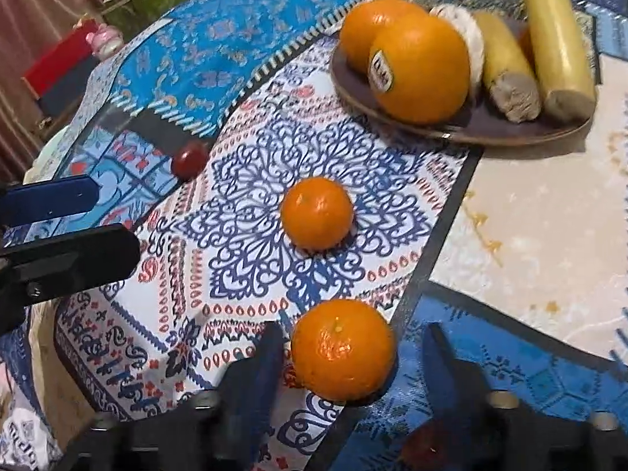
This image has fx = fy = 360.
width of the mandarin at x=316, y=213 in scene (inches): 1.3
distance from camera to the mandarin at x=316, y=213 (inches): 5.9
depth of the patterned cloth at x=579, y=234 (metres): 0.150
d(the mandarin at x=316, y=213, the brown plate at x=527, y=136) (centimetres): 11.8
